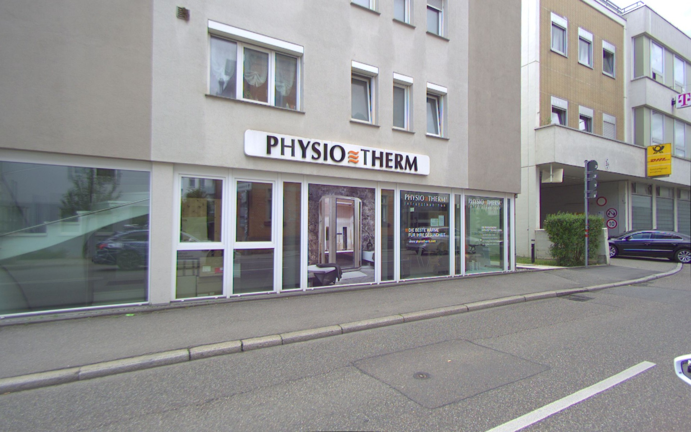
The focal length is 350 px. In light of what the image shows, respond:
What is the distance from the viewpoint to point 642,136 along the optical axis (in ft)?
67.0

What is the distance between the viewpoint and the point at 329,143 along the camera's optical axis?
26.5 feet

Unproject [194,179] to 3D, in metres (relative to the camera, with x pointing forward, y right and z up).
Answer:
(8.24, -3.56, 0.86)

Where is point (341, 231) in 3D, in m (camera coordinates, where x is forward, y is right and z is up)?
(8.55, -0.15, -0.30)

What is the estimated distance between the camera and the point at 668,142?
2239cm

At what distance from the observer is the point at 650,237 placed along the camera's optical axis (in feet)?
53.7

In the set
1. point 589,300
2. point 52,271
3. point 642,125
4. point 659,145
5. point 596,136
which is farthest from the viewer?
point 642,125

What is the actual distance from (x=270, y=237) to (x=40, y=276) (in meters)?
4.37

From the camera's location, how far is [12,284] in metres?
6.68

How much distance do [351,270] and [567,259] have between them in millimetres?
9121

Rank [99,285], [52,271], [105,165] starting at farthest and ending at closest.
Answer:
[99,285], [52,271], [105,165]

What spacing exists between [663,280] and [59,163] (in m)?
14.6

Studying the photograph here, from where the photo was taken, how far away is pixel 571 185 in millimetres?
23057

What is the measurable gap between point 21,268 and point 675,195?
34145 millimetres

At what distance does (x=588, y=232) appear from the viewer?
1340 centimetres

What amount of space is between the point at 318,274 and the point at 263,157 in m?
2.86

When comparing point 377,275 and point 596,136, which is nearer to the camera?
point 377,275

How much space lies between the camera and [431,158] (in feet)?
32.5

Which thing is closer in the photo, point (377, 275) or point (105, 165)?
point (105, 165)

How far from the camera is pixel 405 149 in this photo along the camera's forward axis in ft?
30.8

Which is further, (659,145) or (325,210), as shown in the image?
(659,145)

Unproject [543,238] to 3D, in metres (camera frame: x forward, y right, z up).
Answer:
(15.74, 8.66, -0.83)

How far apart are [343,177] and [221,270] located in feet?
11.4
